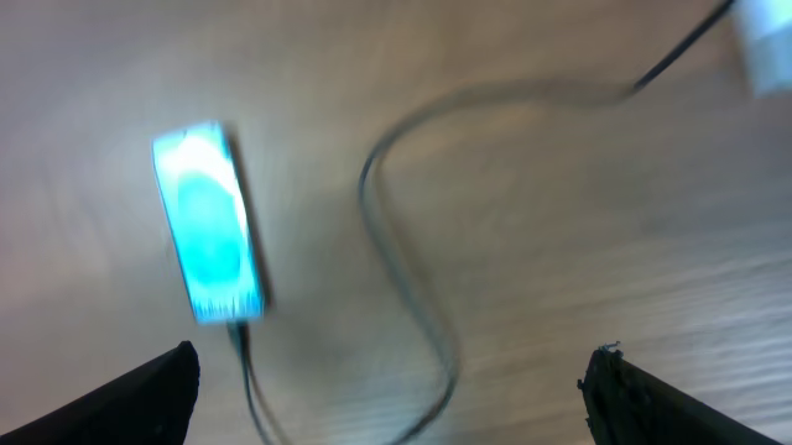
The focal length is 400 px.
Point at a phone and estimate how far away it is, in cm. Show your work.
Location: (193, 156)
Edge pixels: (185, 128), (233, 320)
Size in the image = √((233 - 185)² + (320 - 128)²) = 198 px
Real size ≈ 15.4 cm
Distance from the camera = focal length · real size / size in the image = 400 · 15.4 / 198 = 31.1 cm
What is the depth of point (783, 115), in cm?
22.2
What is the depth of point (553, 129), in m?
0.25
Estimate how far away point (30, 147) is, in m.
0.35
